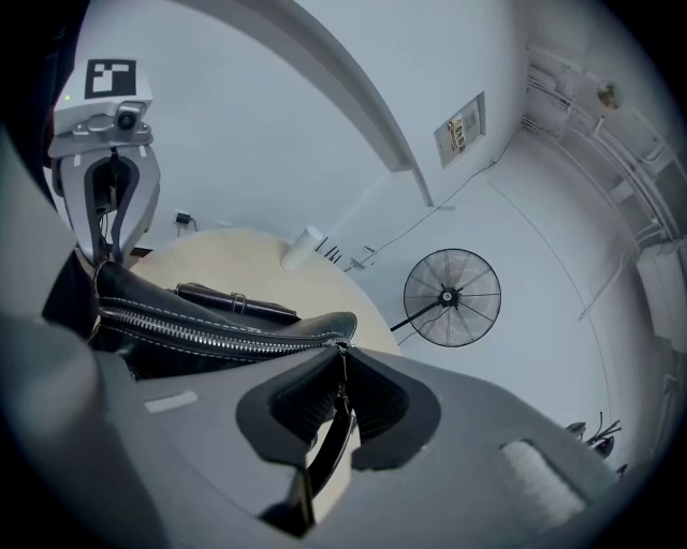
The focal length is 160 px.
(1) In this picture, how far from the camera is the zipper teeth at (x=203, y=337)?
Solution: About 7.5 cm.
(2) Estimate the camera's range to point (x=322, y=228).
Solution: About 126.9 cm.
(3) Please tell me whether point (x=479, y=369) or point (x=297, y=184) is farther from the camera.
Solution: Point (x=479, y=369).
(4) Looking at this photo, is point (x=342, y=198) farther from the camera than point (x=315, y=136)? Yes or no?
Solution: Yes.
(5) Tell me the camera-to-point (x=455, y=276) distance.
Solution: About 109.7 cm.
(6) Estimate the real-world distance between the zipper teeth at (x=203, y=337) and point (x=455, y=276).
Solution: About 138.1 cm.
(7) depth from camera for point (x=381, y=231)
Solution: About 153.2 cm.
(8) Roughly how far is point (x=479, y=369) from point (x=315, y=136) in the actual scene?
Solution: About 217.7 cm.
